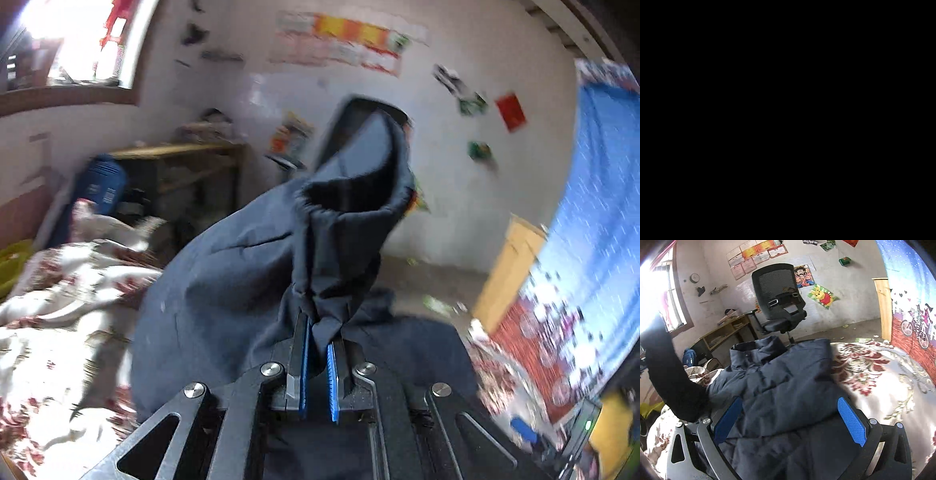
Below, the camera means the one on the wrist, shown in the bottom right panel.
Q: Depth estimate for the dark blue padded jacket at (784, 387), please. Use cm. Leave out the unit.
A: 22.9
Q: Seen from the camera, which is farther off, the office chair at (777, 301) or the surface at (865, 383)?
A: office chair at (777, 301)
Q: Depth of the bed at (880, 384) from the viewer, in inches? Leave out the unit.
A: 6.1
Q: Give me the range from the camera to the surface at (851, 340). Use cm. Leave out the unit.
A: 121.8
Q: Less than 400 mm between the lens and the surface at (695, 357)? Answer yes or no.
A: no
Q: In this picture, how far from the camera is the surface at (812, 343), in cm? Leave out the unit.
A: 31.9
